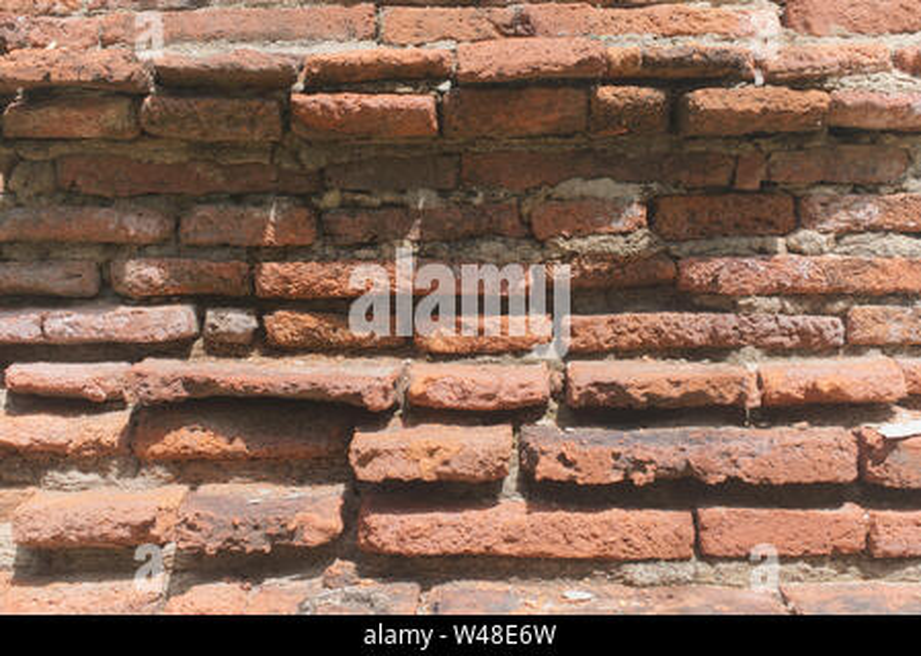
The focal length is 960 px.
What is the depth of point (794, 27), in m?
0.87
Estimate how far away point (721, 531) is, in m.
0.84
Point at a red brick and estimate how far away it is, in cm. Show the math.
Position in the image: (690, 456)
Endpoints: (522, 456), (854, 456)
Apparent size = 854 - 522 = 332 px
Actual size ≈ 29.0 cm
Distance = focal length × actual size / apparent size = 960 × 29.0 / 332 = 83.9 cm
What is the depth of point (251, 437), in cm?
86.3
